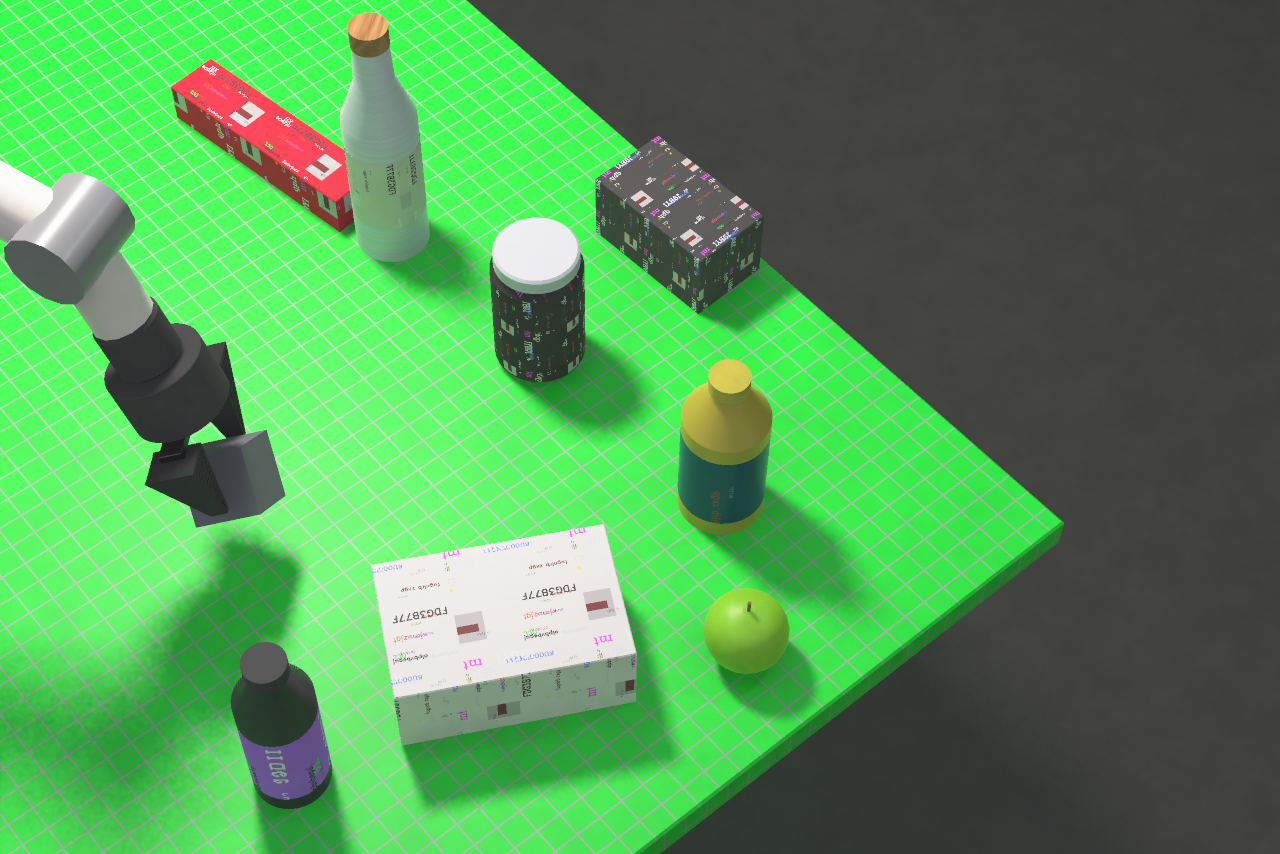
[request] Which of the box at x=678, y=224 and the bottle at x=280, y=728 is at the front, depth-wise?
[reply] the bottle
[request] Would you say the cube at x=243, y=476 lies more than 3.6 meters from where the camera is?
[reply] no
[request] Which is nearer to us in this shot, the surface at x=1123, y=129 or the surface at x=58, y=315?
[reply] the surface at x=58, y=315
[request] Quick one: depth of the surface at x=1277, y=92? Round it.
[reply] 2.7 meters
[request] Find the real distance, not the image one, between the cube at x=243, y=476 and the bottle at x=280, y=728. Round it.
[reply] 0.2 meters
